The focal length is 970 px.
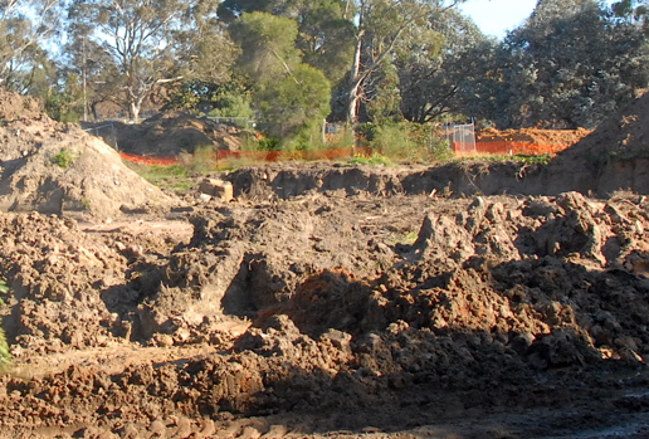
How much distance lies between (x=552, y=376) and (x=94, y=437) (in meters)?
3.93

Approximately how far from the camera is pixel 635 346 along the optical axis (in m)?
9.12

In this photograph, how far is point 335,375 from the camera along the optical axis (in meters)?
8.36

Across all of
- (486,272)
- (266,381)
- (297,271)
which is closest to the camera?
(266,381)

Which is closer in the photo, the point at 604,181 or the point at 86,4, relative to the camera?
the point at 604,181

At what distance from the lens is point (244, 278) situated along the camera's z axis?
11557mm

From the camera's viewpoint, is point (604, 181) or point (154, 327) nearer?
point (154, 327)

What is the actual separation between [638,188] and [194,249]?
13412 mm

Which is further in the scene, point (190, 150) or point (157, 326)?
point (190, 150)

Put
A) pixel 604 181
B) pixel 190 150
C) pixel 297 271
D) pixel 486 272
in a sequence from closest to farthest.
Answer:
pixel 486 272
pixel 297 271
pixel 604 181
pixel 190 150

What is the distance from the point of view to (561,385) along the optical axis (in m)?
8.34

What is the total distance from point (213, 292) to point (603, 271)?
437 centimetres

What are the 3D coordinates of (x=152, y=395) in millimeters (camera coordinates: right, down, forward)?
(-1426, 1466, 8158)

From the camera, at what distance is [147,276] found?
1160 centimetres

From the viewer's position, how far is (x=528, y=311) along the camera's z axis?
931 centimetres

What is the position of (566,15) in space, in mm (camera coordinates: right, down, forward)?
(10435, -8788, 41308)

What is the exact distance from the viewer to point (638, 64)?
1520 inches

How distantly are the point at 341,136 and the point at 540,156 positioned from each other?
845 centimetres

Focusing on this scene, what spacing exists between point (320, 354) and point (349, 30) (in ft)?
105

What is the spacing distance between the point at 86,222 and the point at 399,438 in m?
12.2

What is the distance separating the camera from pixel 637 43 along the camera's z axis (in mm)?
38823

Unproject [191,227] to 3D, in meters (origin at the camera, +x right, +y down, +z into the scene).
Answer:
(-2.22, 0.13, 16.37)

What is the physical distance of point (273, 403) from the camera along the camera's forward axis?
317 inches
